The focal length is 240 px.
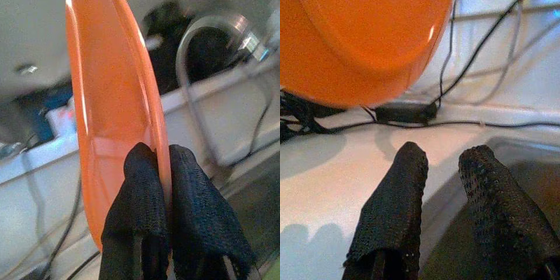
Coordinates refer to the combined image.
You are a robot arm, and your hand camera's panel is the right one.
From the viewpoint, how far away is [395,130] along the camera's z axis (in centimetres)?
45.7

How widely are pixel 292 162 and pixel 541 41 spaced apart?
0.426 meters

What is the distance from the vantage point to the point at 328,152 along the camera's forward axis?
1.228 ft

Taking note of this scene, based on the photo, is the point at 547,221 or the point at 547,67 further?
the point at 547,67

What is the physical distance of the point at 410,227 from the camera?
0.199 feet

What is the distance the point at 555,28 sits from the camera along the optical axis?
34.5 centimetres

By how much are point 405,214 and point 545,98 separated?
40.9cm

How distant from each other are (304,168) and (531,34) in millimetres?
401

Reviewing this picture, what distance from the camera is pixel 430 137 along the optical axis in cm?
41.1

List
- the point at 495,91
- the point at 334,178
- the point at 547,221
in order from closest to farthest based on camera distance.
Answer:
the point at 547,221
the point at 334,178
the point at 495,91

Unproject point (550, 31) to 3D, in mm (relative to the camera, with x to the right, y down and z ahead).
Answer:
(203, -170, 351)

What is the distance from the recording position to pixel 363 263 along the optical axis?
2.25 inches

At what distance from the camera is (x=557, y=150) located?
1.082 feet

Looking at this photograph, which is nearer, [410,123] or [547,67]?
[547,67]

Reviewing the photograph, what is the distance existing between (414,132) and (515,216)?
1.256ft

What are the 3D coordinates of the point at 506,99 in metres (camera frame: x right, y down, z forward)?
(0.161, -0.076, 0.429)

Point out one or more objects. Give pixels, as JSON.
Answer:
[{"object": "orange plate", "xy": [348, 46]}]

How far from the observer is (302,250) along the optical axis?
18.7 centimetres
